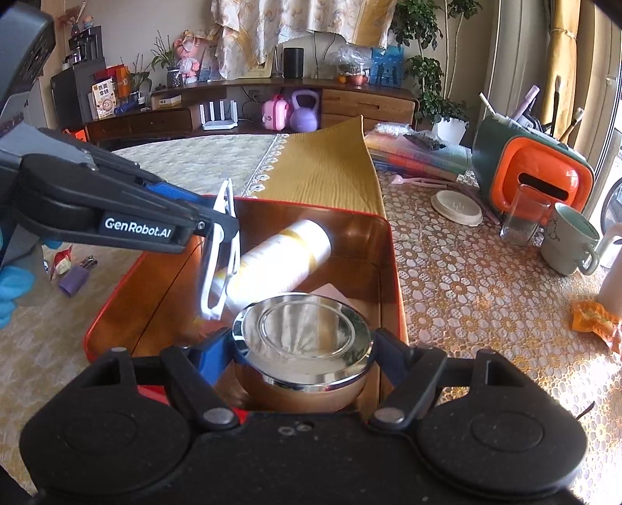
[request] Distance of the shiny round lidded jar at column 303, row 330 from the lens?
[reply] About 5.0 inches from the camera.
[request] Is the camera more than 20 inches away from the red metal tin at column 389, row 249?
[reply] no
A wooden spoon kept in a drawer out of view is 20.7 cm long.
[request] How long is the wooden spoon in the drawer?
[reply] The wooden spoon is 20.7 cm long.
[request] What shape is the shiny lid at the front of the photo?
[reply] The shiny lid is round.
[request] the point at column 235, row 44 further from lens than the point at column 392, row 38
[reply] yes
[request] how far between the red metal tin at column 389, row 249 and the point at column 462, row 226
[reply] roughly 8.2 inches
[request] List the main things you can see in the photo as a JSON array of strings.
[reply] ["black gripper", "rectangular tray", "white cylindrical container", "round container with a shiny lid", "patterned tablecloth", "mug", "clear glass", "kettlebells", "potted plants", "curtain"]
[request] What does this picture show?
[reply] A black robotic gripper is held over a table in a home, with a tray and several household items around it.
